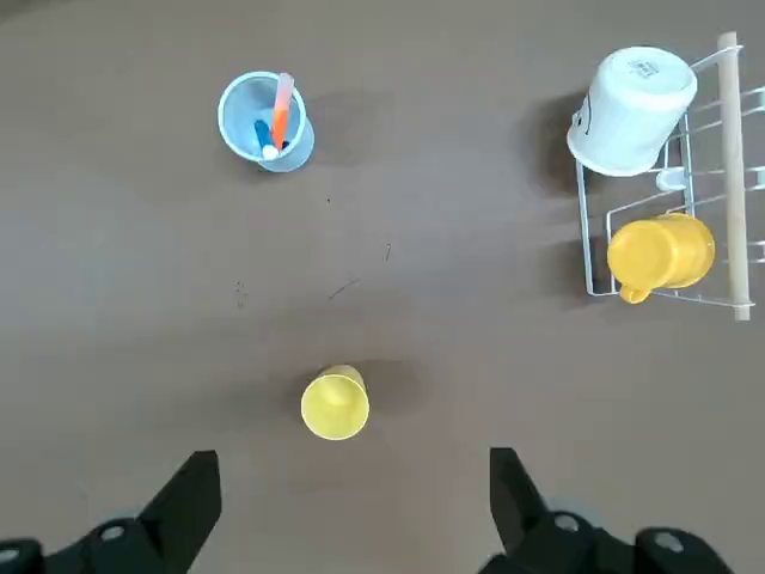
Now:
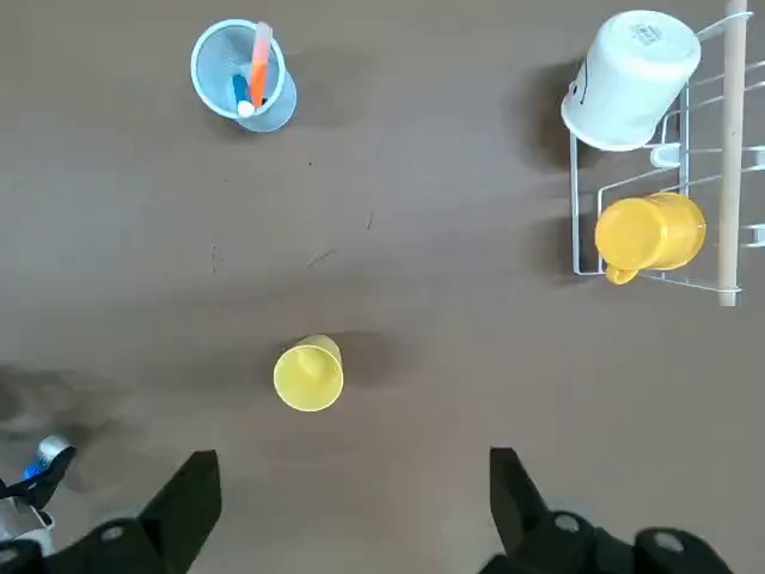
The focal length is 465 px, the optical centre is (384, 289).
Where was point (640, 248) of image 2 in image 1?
[652, 267]
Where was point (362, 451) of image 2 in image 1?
[388, 479]
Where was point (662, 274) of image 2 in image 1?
[675, 292]
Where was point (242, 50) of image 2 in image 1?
[264, 99]
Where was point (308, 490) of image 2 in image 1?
[336, 521]
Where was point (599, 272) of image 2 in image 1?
[612, 292]
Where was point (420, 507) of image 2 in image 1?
[447, 535]
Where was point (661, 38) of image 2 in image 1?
[658, 72]
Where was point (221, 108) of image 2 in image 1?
[246, 152]
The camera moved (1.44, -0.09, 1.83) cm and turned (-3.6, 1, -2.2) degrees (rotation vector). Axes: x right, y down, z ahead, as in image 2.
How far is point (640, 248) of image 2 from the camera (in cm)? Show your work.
In image 1: (652, 267)
Lens distortion: small
Corrected for the turn = (652, 267) rotated by (3.6, -1, 2.2) degrees = (644, 248)
Shift in x = 644 - 640 = 4 px, too small to triangulate
Depth ≈ 41.0 cm
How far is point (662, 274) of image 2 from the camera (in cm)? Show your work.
In image 1: (675, 292)
Lens distortion: small
Corrected for the turn = (675, 292) rotated by (3.6, -1, 2.2) degrees = (664, 274)
Shift in x = 664 - 662 = 2 px, too small to triangulate
Depth ≈ 55.6 cm
